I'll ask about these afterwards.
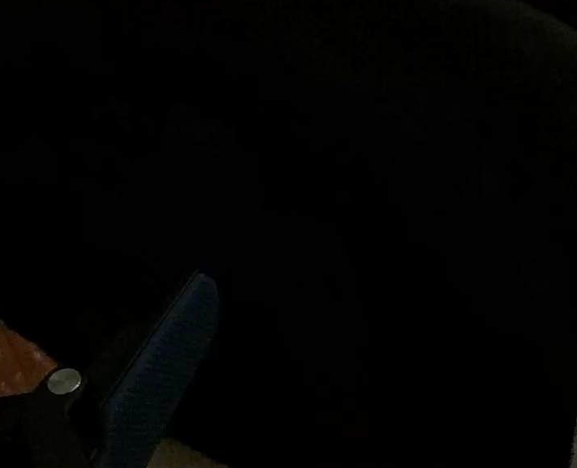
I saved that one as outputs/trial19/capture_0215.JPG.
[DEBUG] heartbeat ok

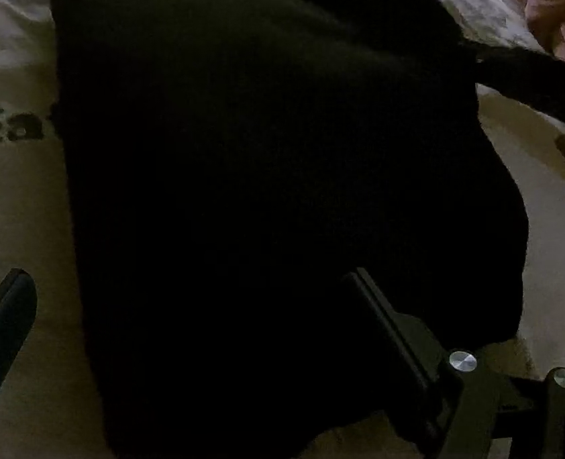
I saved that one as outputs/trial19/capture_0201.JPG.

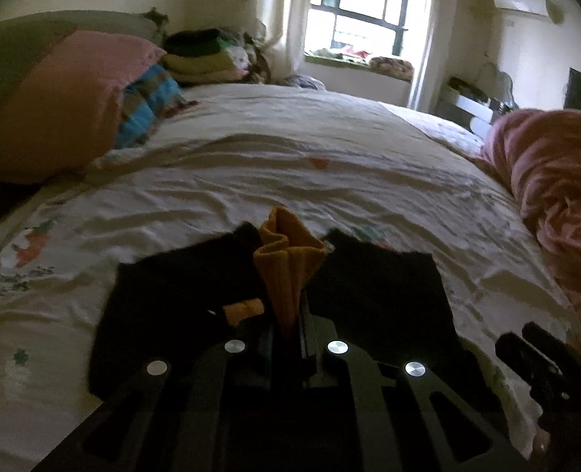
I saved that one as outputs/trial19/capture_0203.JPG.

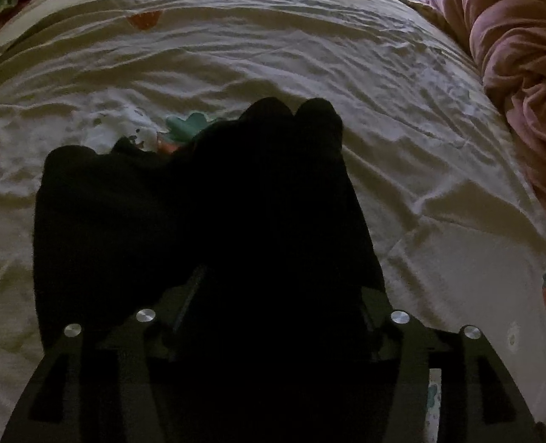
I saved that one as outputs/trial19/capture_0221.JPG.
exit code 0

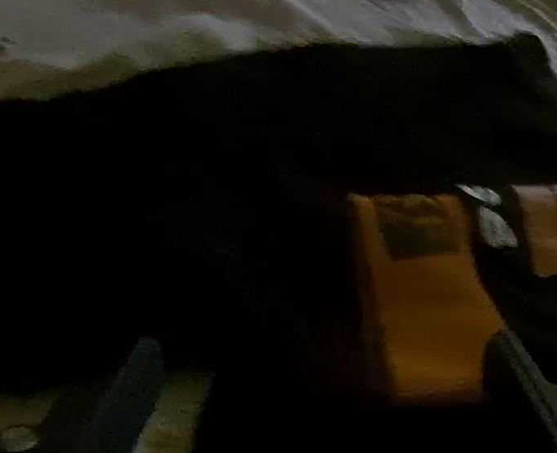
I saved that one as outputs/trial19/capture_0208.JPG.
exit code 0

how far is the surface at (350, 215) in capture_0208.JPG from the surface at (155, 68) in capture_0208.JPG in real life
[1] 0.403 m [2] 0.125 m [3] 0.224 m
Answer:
2
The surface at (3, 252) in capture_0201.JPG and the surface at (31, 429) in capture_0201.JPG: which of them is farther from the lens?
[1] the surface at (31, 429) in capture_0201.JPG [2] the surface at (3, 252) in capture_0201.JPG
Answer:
2
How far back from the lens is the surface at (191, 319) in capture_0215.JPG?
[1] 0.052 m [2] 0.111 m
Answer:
2
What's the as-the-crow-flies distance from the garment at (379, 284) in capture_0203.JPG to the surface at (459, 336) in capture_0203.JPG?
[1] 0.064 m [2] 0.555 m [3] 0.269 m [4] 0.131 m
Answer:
4
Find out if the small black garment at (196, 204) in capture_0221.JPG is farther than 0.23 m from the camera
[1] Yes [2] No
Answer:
2
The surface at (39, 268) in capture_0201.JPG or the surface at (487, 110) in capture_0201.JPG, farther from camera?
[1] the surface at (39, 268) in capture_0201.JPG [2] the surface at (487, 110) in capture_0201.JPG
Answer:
2
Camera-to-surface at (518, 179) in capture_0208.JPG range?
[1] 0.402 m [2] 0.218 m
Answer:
2
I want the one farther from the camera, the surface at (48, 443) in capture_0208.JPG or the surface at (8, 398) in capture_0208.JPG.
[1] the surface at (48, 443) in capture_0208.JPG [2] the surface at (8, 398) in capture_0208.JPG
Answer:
2
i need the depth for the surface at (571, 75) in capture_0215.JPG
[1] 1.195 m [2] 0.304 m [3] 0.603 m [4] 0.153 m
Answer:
4
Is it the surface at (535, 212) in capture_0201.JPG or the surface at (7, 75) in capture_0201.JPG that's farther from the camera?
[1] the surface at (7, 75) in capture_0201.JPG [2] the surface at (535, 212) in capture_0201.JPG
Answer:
2
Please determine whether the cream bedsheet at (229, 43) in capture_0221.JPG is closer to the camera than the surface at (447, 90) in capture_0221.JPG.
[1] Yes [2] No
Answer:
1
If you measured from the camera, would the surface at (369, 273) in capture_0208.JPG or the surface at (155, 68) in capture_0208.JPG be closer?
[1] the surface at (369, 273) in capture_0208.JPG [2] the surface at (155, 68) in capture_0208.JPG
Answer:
1
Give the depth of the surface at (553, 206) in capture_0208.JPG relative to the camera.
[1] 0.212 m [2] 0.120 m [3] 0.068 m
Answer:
1
